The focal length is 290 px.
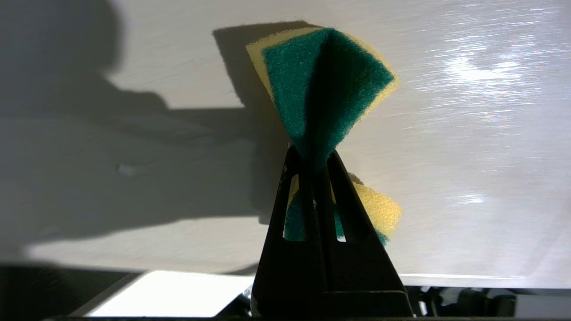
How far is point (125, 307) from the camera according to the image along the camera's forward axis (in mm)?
227
